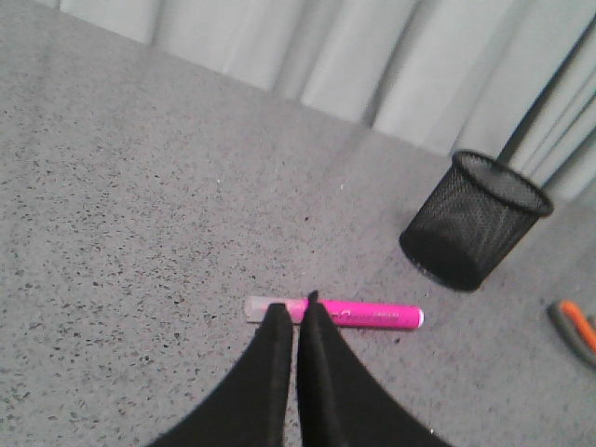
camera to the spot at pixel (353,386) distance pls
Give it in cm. I'd say 7.6 cm.
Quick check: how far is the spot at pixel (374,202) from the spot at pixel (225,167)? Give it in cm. The distance is about 15.9 cm.
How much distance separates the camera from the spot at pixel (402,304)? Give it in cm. That's 35.3 cm.
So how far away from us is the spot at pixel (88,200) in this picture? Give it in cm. About 30.4 cm from the camera.
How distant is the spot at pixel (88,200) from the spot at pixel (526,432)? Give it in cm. ~32.0 cm
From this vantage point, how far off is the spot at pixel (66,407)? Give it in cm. 19.9 cm or so.
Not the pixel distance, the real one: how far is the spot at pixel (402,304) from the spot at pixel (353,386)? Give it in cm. The distance is about 29.0 cm.
